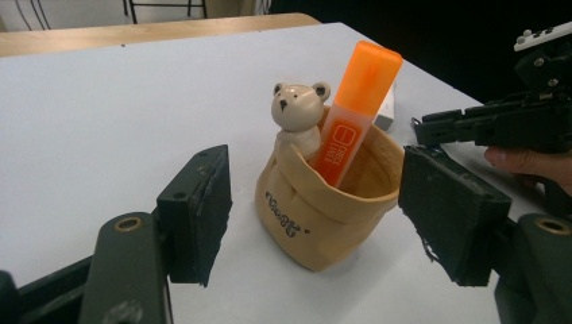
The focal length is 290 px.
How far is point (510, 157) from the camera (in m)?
0.265
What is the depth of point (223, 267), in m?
0.179
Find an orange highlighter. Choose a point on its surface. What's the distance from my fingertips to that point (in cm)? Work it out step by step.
Where the fingertips would meet: at (312, 167), depth ≈ 11.2 cm
Orange highlighter: at (374, 65), depth ≈ 15.2 cm
Ahead = object depth − fingertip depth = 15.2 − 11.2 = 4.0 cm
Right of the fingertips ≈ 3.6 cm
Down from the fingertips ≈ -5.2 cm
Distance = √(ahead² + right² + down²) = √(4.0² + 3.6² + (-5.2)²) = 7.5 cm
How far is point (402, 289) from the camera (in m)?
0.194
